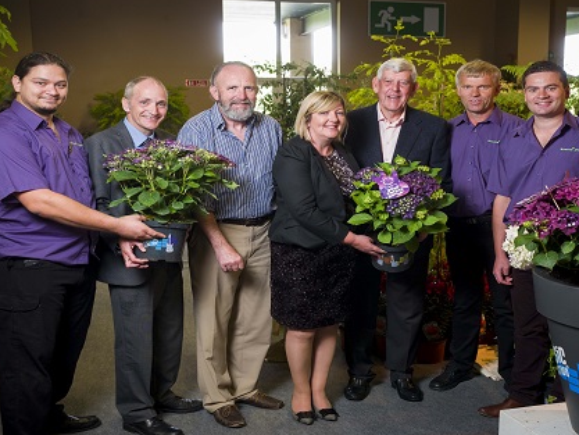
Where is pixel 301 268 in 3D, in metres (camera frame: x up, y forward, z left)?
(-0.22, 3.31, -0.05)

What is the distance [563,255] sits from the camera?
7.47 feet

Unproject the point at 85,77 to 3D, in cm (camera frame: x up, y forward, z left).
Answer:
(165, 920, 240)

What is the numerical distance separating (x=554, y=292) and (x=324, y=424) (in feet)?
4.76

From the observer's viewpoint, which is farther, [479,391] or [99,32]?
[99,32]

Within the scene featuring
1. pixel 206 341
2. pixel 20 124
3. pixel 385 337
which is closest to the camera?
pixel 20 124

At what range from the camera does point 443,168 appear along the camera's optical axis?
3.62 meters

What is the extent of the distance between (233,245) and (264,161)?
1.28 ft

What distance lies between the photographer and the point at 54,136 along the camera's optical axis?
2952 mm

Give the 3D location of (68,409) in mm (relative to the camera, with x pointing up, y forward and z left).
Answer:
(-894, 3636, 1029)

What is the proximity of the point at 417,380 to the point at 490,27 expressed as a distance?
752 cm

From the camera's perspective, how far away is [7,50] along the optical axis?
8.82m

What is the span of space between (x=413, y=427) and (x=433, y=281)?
1.21 m

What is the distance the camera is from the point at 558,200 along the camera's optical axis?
2407mm

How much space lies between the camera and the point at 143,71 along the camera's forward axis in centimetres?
944

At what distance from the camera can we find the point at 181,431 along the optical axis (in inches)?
130

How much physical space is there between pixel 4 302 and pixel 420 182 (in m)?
1.63

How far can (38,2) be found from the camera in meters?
8.96

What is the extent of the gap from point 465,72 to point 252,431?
1954mm

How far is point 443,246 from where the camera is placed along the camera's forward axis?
15.6 feet

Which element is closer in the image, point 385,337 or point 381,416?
point 381,416

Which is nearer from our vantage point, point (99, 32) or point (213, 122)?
point (213, 122)

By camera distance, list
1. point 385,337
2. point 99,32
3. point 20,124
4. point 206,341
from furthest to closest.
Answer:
point 99,32 → point 385,337 → point 206,341 → point 20,124
